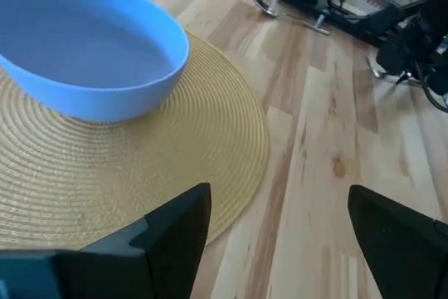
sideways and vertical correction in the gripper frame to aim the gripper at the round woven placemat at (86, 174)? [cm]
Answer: Left 16.2 cm / down 4.3 cm
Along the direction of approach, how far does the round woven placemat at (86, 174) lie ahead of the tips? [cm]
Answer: About 11.5 cm
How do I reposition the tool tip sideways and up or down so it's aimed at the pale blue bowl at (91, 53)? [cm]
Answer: Left 19.2 cm / up 5.7 cm
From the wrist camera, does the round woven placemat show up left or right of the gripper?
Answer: Left
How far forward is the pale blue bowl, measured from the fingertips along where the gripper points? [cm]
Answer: About 20.7 cm
